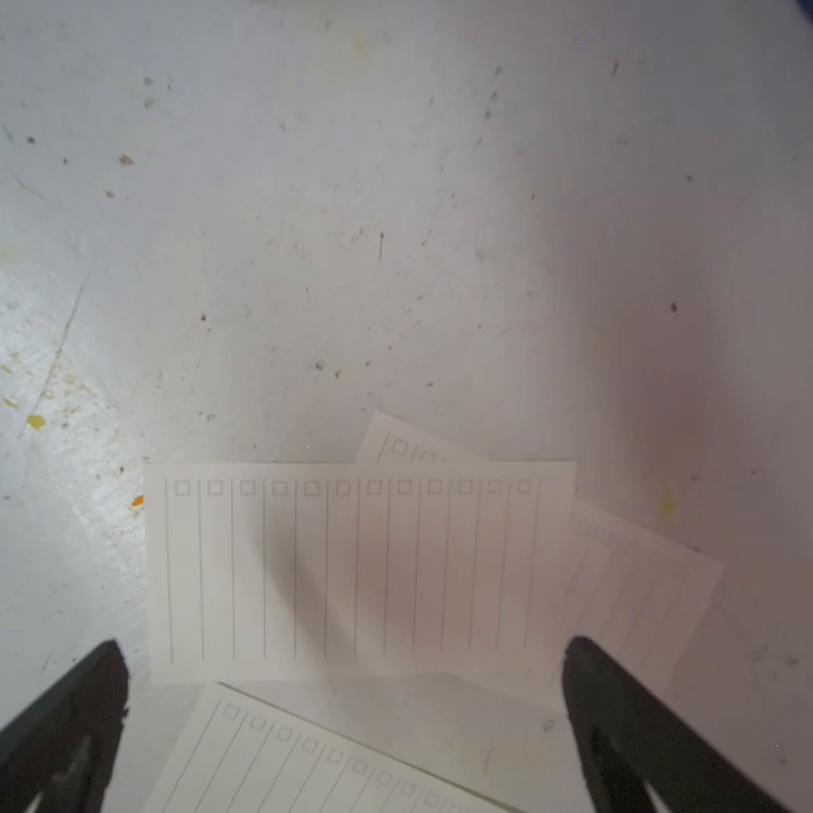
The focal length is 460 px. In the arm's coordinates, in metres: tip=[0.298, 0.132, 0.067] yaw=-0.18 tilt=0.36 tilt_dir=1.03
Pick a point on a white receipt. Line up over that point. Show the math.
White receipt: pixel (324, 568)
Spot straight below the gripper: (329, 543)
Error right in the picture: about -0.003 m
Error up in the picture: about -0.009 m
Picture right, in the arm's axes = (cos(yaw), sin(yaw)) = (cos(-0.18), sin(-0.18)) = (0.984, -0.179)
Picture up, in the arm's axes = (-sin(yaw), cos(yaw)) = (0.179, 0.984)
Move = error right * picture right + error up * picture up = -0.003 * (0.984, -0.179) + (-0.009) * (0.179, 0.984) = (-0.005, -0.008) m
Target = tip + move = (0.298, 0.132) + (-0.005, -0.008) = (0.293, 0.124) m
Length of the move = sqrt((-0.005)^2 + (-0.008)^2) = 0.009 m
Lined up already (within 0.02 m)? 0.009 < 0.02, so yes
